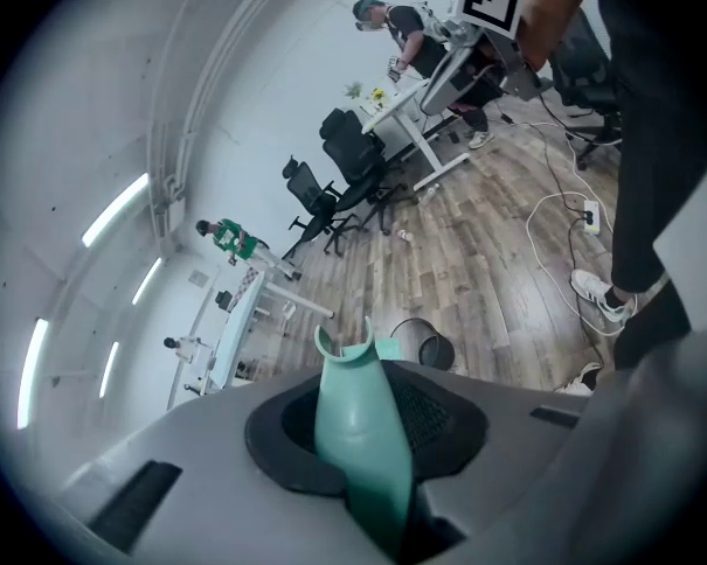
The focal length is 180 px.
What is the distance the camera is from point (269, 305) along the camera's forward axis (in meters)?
3.652

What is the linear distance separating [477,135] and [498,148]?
0.915 ft

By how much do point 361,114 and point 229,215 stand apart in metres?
3.479

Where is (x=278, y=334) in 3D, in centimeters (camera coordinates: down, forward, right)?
(72.4, 232.3, -103.7)

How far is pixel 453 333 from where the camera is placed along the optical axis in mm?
788

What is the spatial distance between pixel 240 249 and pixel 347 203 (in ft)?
6.060

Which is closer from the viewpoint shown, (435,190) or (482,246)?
(482,246)

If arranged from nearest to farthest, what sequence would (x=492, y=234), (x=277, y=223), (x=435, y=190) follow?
(x=492, y=234) → (x=435, y=190) → (x=277, y=223)

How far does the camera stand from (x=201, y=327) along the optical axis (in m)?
4.288

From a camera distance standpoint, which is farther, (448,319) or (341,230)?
(341,230)

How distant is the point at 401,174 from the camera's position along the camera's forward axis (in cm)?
194.7

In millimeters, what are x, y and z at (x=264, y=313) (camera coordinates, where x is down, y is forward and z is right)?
(614, 3271, -1741)

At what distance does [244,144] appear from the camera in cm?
219.8

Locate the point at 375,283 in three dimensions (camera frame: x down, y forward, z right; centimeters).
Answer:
(0.5, 140.4, 17.7)

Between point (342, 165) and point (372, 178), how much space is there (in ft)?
1.888

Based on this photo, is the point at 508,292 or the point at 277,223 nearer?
the point at 508,292

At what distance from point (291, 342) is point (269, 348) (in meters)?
0.826

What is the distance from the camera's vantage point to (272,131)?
204.2cm

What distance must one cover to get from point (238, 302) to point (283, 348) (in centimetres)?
95.2

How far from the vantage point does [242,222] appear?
3652 millimetres

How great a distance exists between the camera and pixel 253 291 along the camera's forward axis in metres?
1.191

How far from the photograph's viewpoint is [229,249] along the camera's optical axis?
2374mm

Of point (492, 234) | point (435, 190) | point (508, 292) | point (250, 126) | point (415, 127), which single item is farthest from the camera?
point (250, 126)
